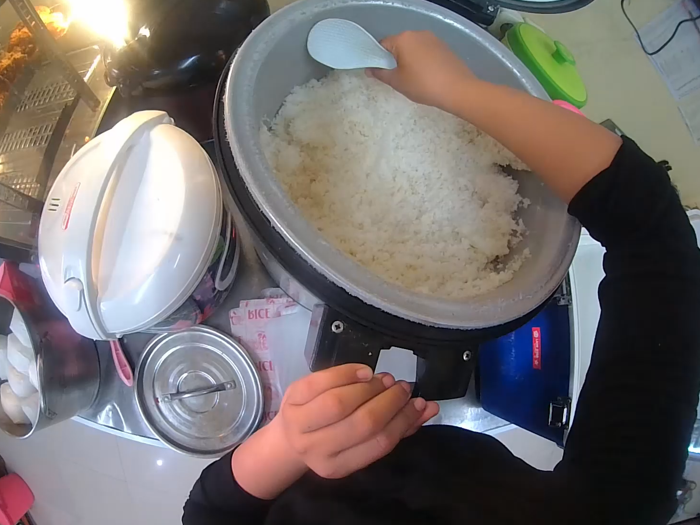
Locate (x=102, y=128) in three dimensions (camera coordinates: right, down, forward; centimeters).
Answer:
(-38.8, -22.2, 31.0)

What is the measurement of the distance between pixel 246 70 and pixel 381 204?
0.241 meters

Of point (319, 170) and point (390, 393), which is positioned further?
point (319, 170)

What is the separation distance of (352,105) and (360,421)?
331 millimetres

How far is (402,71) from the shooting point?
241 mm

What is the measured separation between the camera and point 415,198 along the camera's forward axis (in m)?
0.386

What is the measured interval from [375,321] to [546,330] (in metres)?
0.312

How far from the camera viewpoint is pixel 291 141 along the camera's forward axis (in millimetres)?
316

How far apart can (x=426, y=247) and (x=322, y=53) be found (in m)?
0.245

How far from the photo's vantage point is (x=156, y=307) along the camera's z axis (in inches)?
9.36

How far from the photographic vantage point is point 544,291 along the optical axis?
20.8 centimetres

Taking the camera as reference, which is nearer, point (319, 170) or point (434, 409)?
point (434, 409)

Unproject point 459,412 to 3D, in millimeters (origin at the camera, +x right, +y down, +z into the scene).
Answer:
(220, 290, 495)

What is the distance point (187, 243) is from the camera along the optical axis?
0.243 m

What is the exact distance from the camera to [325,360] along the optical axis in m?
0.176

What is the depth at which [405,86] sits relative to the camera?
0.250 m

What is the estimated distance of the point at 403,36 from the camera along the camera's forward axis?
0.731 ft

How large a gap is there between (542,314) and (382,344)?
30.6cm

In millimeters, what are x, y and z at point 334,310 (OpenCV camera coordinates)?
(-10, 30, 183)

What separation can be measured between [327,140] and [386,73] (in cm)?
10.3
